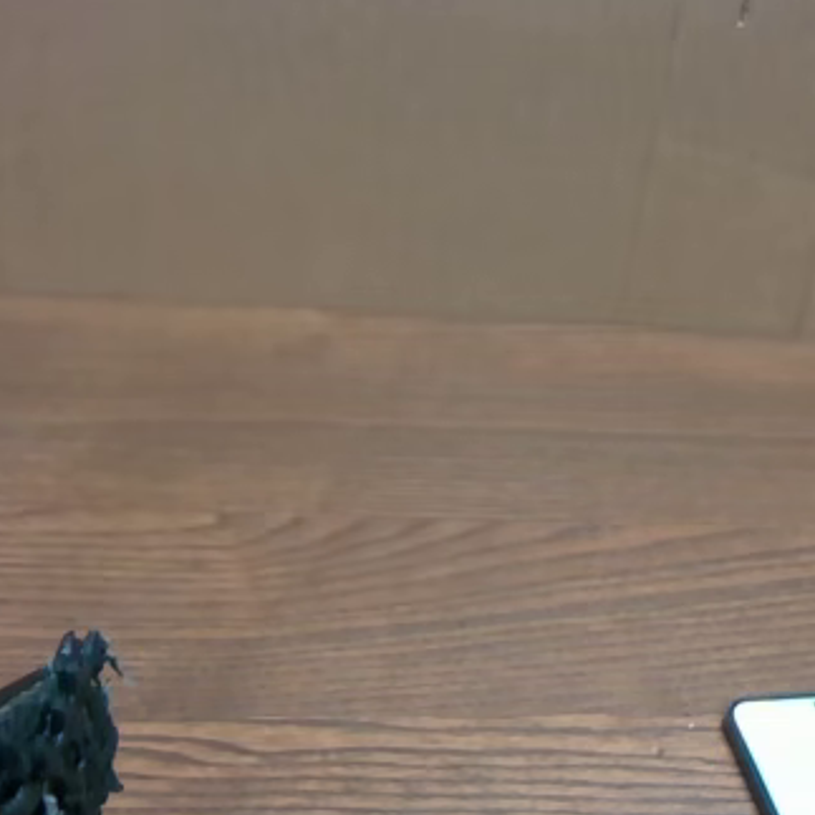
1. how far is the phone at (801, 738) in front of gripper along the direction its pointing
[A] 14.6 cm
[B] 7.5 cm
[A] 14.6 cm
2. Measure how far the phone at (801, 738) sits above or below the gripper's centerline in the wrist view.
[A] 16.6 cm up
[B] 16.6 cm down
[B] 16.6 cm down
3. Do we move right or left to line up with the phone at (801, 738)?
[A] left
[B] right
[B] right
